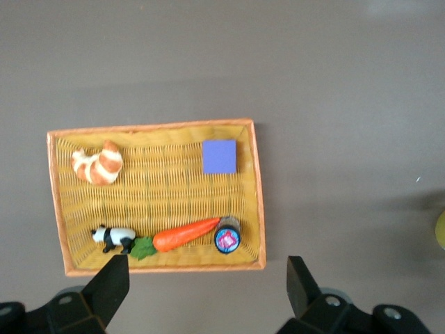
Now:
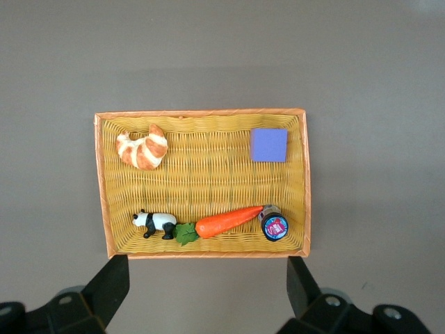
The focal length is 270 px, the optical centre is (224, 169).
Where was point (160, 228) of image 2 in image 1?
[118, 243]
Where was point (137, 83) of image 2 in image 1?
[92, 99]
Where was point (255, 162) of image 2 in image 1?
[211, 174]
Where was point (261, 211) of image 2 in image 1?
[218, 223]
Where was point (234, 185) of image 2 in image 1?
[192, 197]
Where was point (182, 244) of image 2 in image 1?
[139, 259]
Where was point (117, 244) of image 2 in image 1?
[76, 260]
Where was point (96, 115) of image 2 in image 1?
[49, 133]
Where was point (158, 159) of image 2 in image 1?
[113, 175]
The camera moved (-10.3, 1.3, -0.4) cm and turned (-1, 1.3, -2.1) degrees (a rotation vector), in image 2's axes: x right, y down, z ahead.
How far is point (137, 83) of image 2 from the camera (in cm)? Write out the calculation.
Match in image 1: (92, 99)
Lens distortion: small
Without the rotation = (92, 99) rotated by (1, -1.3, 2.1) degrees = (86, 88)
Parallax in x = 86 - 137 = -51 px
Pixels from centre = 86 - 224 = -138 px
Depth = (focal length × move right - pixels from centre × move ahead) / parallax = (270 × (-10.3) - (-138) × (-0.4)) / (-51) = (-2781 - 55.2) / (-51) = -2836.2 / (-51) = 55.6 cm
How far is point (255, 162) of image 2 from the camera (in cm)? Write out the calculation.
Match in image 1: (211, 174)
Lens distortion: small
Without the rotation = (211, 174) rotated by (1, -1.3, 2.1) degrees = (205, 169)
Parallax in x = 205 - 255 = -50 px
Pixels from centre = 205 - 224 = -19 px
Depth = (focal length × move right - pixels from centre × move ahead) / parallax = (270 × (-10.3) - (-19) × (-0.4)) / (-50) = (-2781 - 7.6) / (-50) = -2788.6 / (-50) = 55.8 cm
